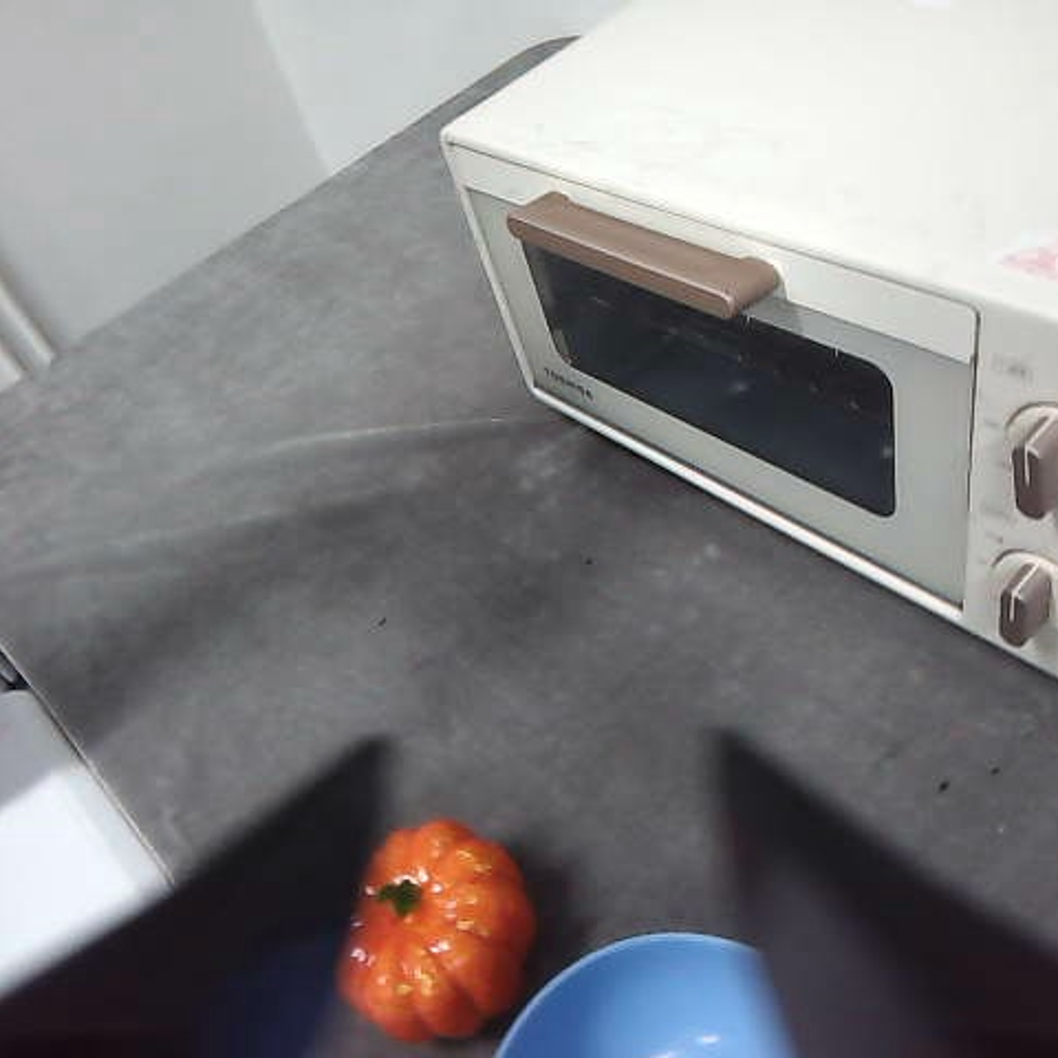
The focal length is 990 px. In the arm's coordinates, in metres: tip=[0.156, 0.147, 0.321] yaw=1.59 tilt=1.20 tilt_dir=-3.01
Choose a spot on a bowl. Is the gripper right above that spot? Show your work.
Bowl: pixel (649, 1010)
Where the gripper would land: below the image
Gap right in the image ~ -0.039 m
Gap up in the image ~ 0.075 m
Image right, in the arm's axes = (cos(yaw), sin(yaw)) = (cos(1.59), sin(1.59)) = (-0.019, 1.000)
Image up, in the arm's axes = (-sin(yaw), cos(yaw)) = (-1.000, -0.019)
Move = gap right * image right + gap up * image up = -0.039 * (-0.019, 1.000) + 0.075 * (-1.000, -0.019) = (-0.074, -0.040) m
New position = tip + move = (0.156, 0.147) + (-0.074, -0.040) = (0.082, 0.107) m
Distance to move = sqrt((-0.074)**2 + (-0.040)**2) = 0.084 m
Lined up (within 0.02 m)? 0.084 >= 0.02, so no
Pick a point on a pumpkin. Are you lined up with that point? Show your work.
Pumpkin: pixel (439, 933)
Where the gripper would land: below the image
Gap right in the image ~ -0.111 m
Gap up in the image ~ 0.099 m
Image right, in the arm's axes = (cos(yaw), sin(yaw)) = (cos(1.59), sin(1.59)) = (-0.019, 1.000)
Image up, in the arm's axes = (-sin(yaw), cos(yaw)) = (-1.000, -0.019)
Move = gap right * image right + gap up * image up = -0.111 * (-0.019, 1.000) + 0.099 * (-1.000, -0.019) = (-0.097, -0.113) m
New position = tip + move = (0.156, 0.147) + (-0.097, -0.113) = (0.059, 0.034) m
Distance to move = sqrt((-0.097)**2 + (-0.113)**2) = 0.149 m
Lined up (within 0.02 m)? 0.149 >= 0.02, so no
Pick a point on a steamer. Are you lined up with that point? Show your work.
Steamer: pixel (858, 311)
Where the gripper would land: below the image
Gap right in the image ~ 0.085 m
Gap up in the image ~ 0.243 m
Image right, in the arm's axes = (cos(yaw), sin(yaw)) = (cos(1.59), sin(1.59)) = (-0.019, 1.000)
Image up, in the arm's axes = (-sin(yaw), cos(yaw)) = (-1.000, -0.019)
Move = gap right * image right + gap up * image up = 0.085 * (-0.019, 1.000) + 0.243 * (-1.000, -0.019) = (-0.245, 0.080) m
New position = tip + move = (0.156, 0.147) + (-0.245, 0.080) = (-0.089, 0.227) m
Distance to move = sqrt((-0.245)**2 + 0.080**2) = 0.258 m
Lined up (within 0.02 m)? 0.258 >= 0.02, so no
